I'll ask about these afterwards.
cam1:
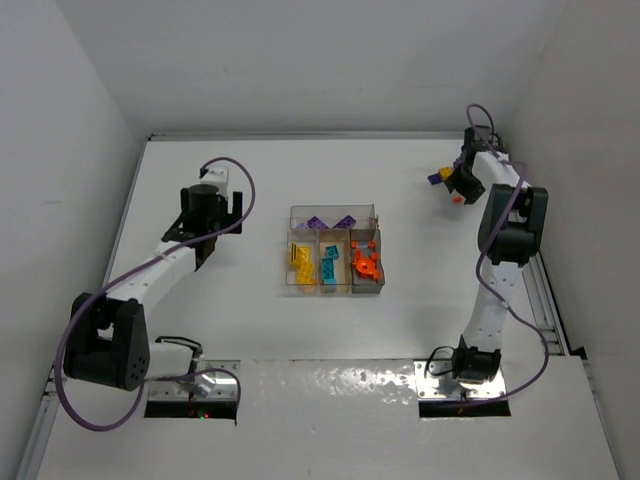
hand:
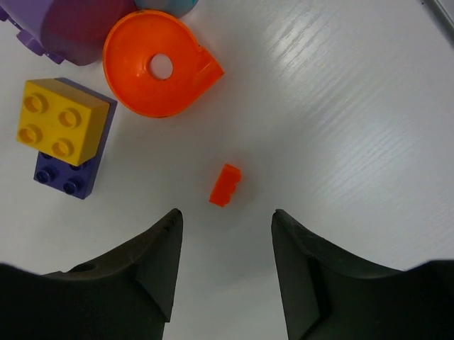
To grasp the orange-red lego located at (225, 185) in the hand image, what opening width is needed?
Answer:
0.013 m.
